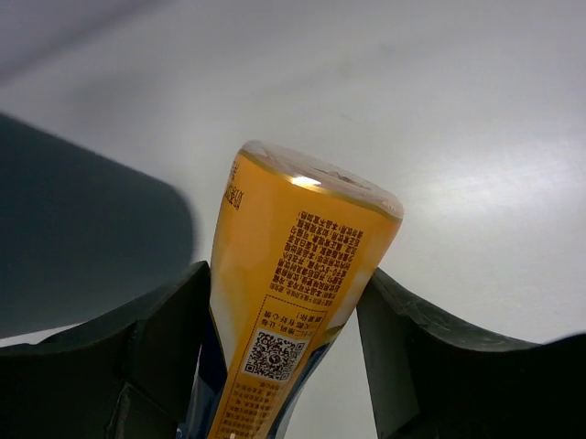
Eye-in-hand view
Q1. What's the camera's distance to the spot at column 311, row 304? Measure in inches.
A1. about 4.3 inches

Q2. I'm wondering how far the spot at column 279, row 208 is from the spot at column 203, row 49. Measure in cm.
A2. about 38.4 centimetres

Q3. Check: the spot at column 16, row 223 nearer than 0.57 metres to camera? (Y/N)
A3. Y

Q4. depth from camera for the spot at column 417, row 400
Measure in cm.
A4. about 7.6 centimetres

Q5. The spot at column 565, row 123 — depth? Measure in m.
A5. about 0.276 metres

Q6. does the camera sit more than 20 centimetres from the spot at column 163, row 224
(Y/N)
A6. Y

